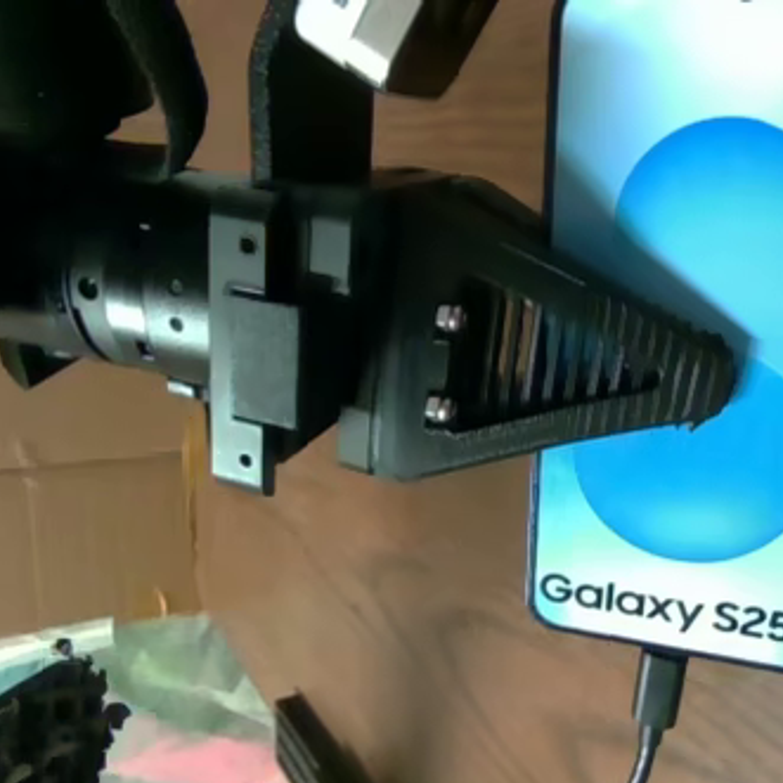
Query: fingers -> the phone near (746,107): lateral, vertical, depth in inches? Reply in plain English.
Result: Your fingertips get to the phone near (746,107) if you move the hand 2.3 inches right, 2.6 inches up and 3.7 inches forward.
